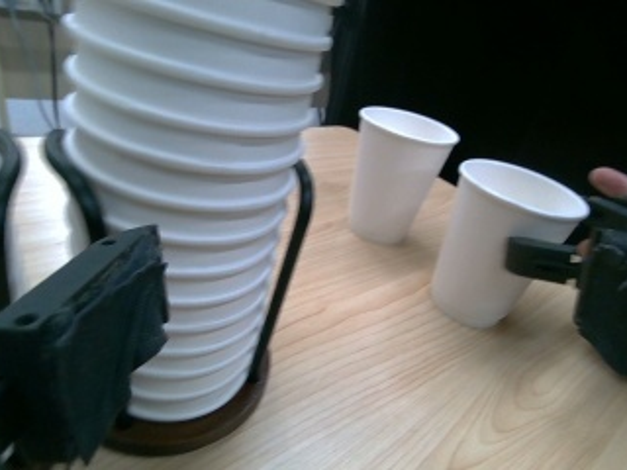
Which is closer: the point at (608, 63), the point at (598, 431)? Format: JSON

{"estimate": "point at (598, 431)"}

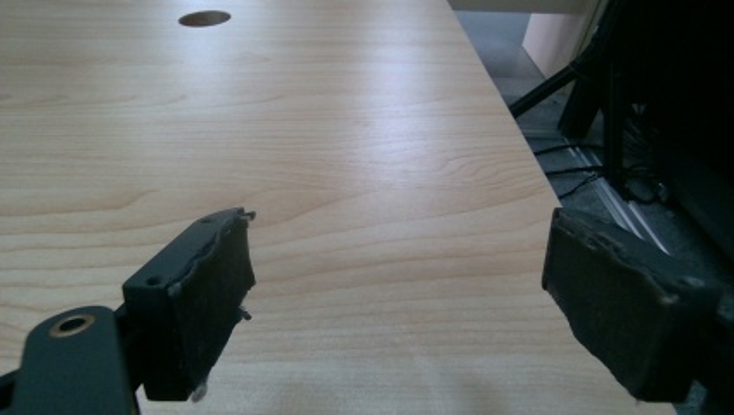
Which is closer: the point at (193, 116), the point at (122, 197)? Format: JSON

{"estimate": "point at (122, 197)"}

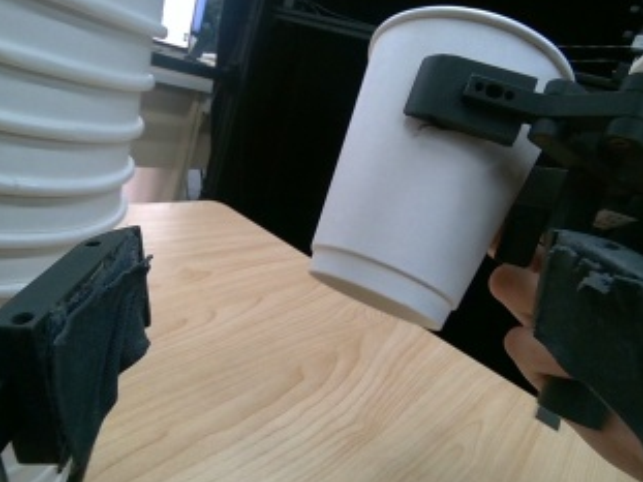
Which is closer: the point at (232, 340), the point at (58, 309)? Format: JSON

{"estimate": "point at (58, 309)"}

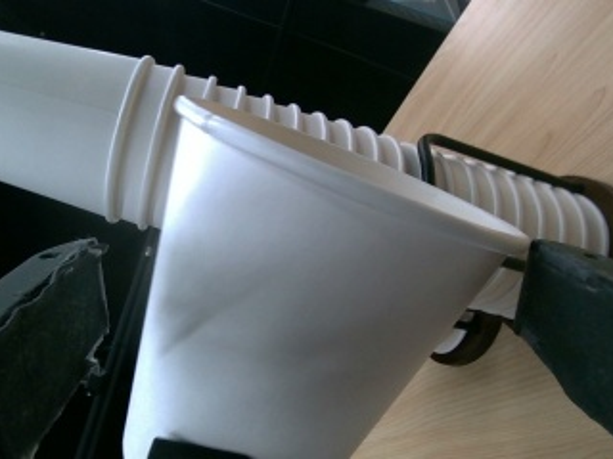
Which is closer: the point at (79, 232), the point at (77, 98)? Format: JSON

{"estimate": "point at (77, 98)"}

